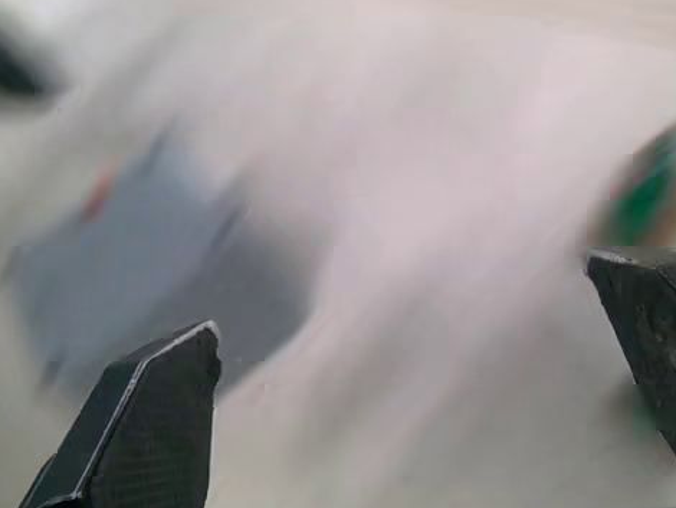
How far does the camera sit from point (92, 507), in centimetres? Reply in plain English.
Relative to the camera, point (92, 507) sits at a depth of 6.2 centimetres.
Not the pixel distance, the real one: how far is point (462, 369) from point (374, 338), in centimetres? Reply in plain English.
The distance separating point (462, 369) and point (374, 338) is roughly 3.0 centimetres.
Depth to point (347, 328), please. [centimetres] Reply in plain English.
From the lens, point (347, 328) is about 18.7 centimetres away.
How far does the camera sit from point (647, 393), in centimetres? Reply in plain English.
The range from the camera to point (647, 393) is 8.5 centimetres.
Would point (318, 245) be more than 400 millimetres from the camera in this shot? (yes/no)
no
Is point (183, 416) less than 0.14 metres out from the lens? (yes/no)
yes
